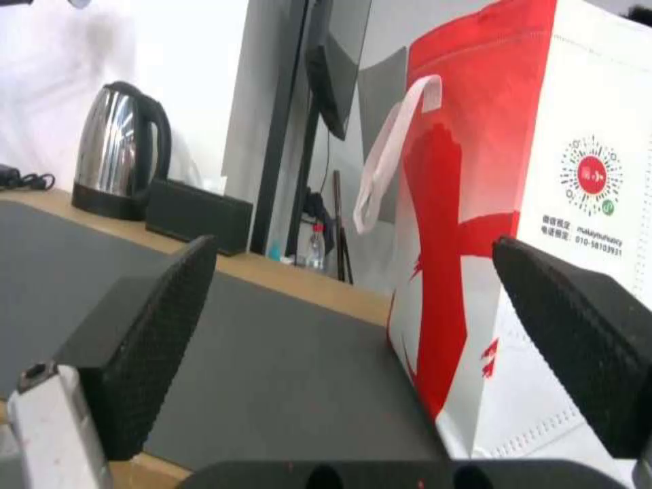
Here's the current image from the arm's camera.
<question>Work out whether pixel <299, 123> or pixel <506, 162> is the more distant one.</question>
<answer>pixel <299, 123></answer>
<question>Could you tell me how far apart pixel <160, 194> and pixel <506, 162> really are? [millimeters]</question>
<answer>719</answer>
<question>am i right that pixel <43, 165> is further from camera than pixel <423, 265></question>
<answer>Yes.</answer>
<question>Checking: how far is pixel <197, 51> from my camera right now? [millimeters]</question>
<answer>860</answer>
<question>Does pixel <160, 194> fall at a range of less than 1700 mm from the camera?</question>
<answer>Yes.</answer>
<question>Find the depth of pixel <566, 422>. [millimeters]</question>
<answer>288</answer>
